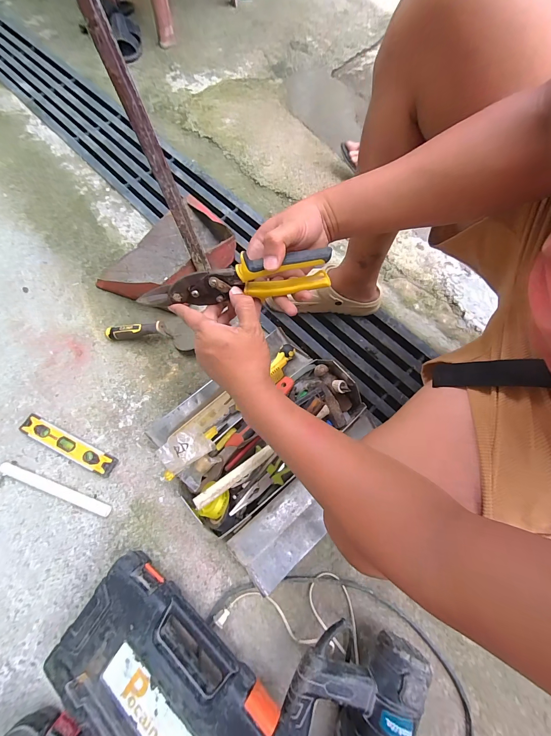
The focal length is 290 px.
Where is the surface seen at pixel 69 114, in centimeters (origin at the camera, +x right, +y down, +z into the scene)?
(-70.4, -86.9, 100.0)

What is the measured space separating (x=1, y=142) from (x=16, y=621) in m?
1.343

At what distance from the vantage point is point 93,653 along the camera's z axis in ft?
1.398

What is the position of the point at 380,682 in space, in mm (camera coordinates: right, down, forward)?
(151, 451, 419)

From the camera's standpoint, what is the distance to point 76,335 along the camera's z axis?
705mm

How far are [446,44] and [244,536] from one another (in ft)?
2.409

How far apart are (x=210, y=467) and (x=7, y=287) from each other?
28.39 inches

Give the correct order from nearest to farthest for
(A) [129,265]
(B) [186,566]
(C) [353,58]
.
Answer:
(B) [186,566], (A) [129,265], (C) [353,58]

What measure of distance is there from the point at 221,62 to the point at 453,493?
5.422ft

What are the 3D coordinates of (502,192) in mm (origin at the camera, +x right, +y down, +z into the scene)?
(231, -178, 297)

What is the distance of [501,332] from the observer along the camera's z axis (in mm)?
385

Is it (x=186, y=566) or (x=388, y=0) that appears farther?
(x=388, y=0)

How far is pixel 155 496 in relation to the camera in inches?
22.64

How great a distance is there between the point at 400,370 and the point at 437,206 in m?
0.423

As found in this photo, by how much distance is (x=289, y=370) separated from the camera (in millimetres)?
662

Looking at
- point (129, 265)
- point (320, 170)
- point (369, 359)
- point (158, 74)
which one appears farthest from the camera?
point (158, 74)

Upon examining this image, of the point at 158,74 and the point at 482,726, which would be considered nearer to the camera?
the point at 482,726

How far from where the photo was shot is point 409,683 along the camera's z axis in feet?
1.321

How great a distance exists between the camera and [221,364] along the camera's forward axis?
32.6cm

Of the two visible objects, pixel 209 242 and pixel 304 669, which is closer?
pixel 304 669

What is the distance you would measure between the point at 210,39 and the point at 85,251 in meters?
1.107

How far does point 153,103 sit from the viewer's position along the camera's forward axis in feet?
3.428

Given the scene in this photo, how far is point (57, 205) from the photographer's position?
864mm
